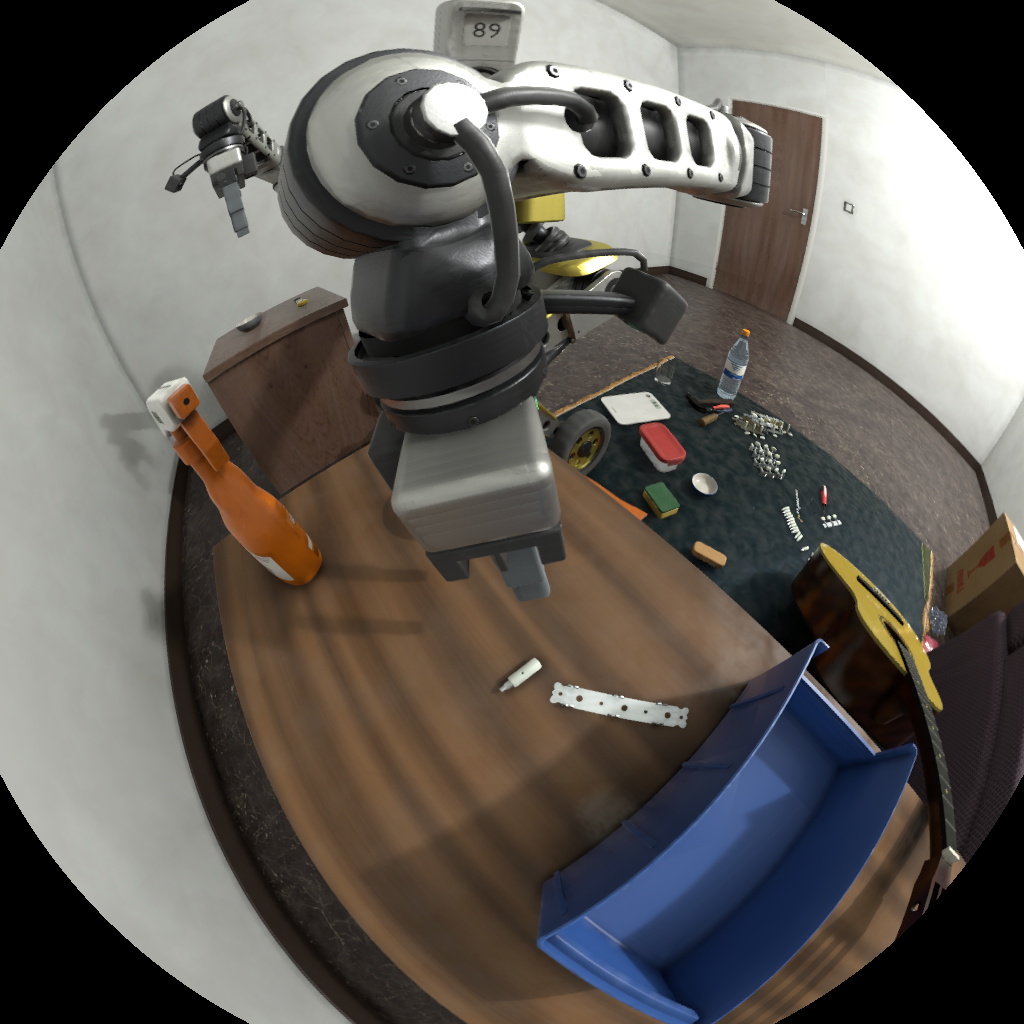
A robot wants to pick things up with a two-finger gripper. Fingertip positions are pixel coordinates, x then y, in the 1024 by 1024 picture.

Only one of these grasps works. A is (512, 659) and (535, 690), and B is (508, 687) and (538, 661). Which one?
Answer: A

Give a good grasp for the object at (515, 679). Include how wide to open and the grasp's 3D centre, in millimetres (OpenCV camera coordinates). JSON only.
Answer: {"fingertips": [[506, 662], [532, 693]], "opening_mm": 31, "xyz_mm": [6, 124, 238]}

